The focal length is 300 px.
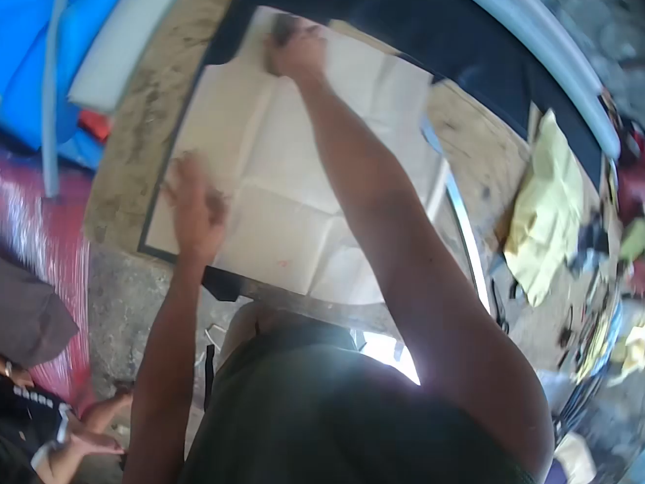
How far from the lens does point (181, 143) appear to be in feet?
1.479

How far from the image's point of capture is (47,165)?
1.239ft

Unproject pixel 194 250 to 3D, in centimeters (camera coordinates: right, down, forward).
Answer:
(-19.0, 1.3, 42.1)

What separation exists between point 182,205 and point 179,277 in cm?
11.4

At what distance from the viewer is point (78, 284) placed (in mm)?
1054

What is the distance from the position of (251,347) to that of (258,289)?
5.42 inches

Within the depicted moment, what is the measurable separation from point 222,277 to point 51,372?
1.159 metres

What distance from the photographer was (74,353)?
1028mm

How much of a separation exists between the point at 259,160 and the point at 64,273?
1079mm

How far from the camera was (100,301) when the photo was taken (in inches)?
50.22

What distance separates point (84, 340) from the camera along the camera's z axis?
1.151 m

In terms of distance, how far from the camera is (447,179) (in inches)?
23.35

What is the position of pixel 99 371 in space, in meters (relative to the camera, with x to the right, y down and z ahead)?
(-1.333, 0.819, 1.335)

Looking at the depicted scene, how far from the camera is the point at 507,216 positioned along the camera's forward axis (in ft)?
2.184

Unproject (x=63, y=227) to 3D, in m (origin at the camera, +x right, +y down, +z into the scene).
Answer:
(-1.020, -0.060, 0.866)

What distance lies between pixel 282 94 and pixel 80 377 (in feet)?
5.498

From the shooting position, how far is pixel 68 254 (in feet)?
3.076

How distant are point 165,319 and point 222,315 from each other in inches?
43.21
